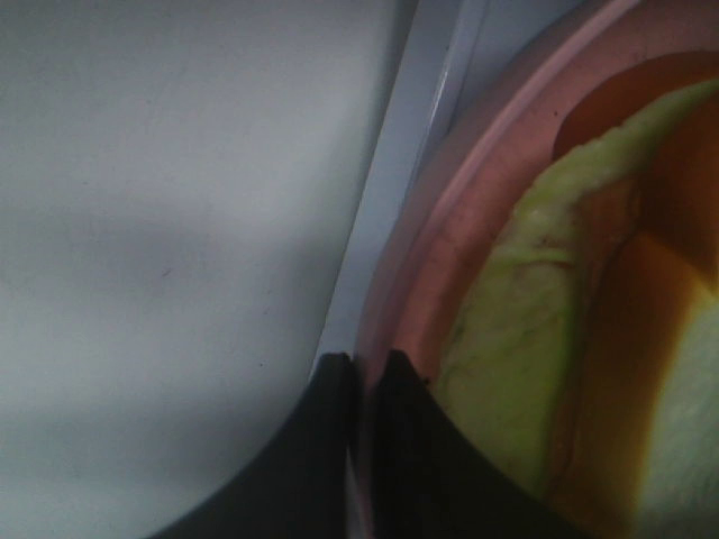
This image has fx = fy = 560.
the surface at <638, 448> z-depth: 12.0 cm.
the surface at <264, 483> vs the surface at <3, 36> farther: The surface at <3, 36>.
the surface at <474, 366> z-depth: 12.4 cm.
the surface at <403, 364> → the surface at <373, 496> length: 2.5 cm.
sensor-to-surface at <403, 364> distance: 11.0 cm.
